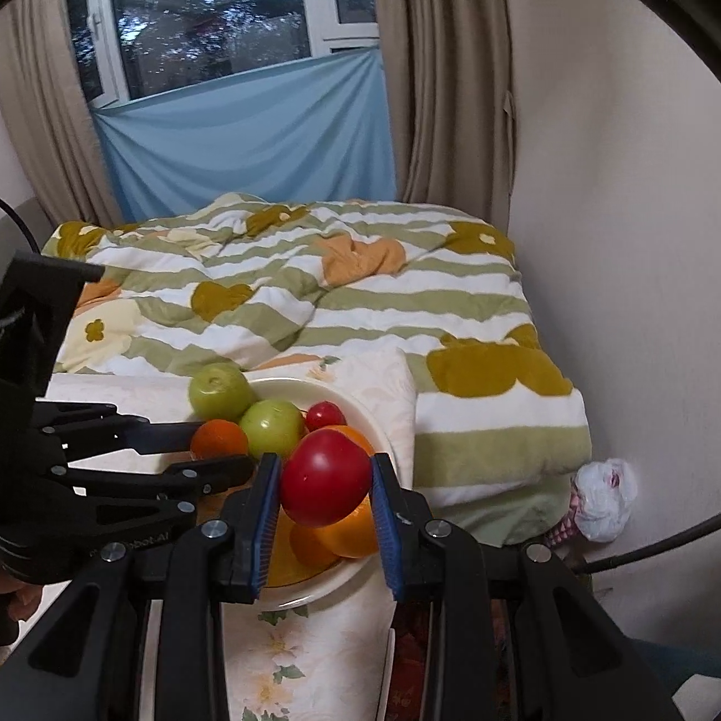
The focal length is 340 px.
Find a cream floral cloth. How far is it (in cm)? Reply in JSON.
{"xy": [311, 661], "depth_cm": 17.7}
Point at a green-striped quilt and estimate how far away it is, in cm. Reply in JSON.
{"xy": [246, 281], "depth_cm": 82.3}
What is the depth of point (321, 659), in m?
0.177
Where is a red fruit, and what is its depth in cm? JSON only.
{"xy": [323, 414], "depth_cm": 27.3}
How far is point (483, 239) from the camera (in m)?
0.835
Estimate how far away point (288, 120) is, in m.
1.075
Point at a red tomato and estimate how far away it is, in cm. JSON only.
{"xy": [326, 476], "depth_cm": 10.2}
